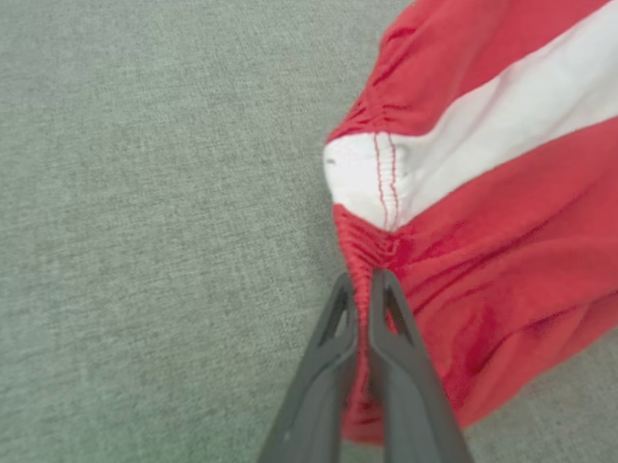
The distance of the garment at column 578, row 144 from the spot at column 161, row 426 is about 0.14m.
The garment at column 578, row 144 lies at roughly 0.12m from the camera.
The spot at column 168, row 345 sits 0.12m from the camera.
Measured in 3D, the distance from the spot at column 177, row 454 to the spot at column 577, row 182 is 0.14m.
